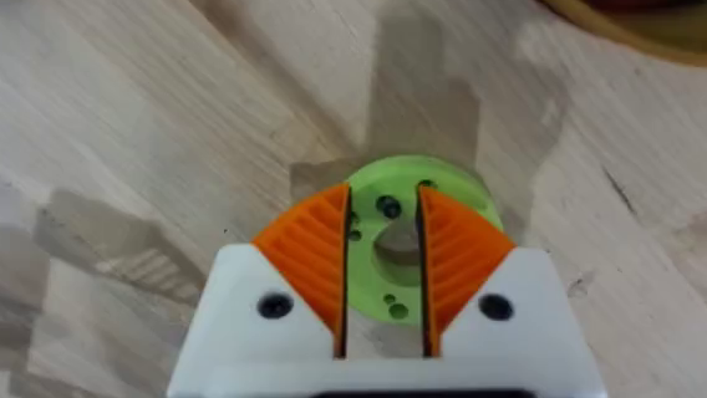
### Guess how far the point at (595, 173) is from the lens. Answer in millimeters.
roughly 210 mm

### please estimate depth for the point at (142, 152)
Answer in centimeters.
roughly 22.5 cm

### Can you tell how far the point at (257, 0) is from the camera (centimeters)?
roughly 19.0 cm

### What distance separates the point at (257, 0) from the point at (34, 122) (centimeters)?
roughly 12.5 cm

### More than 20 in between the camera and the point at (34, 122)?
no

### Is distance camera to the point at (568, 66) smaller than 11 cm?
no

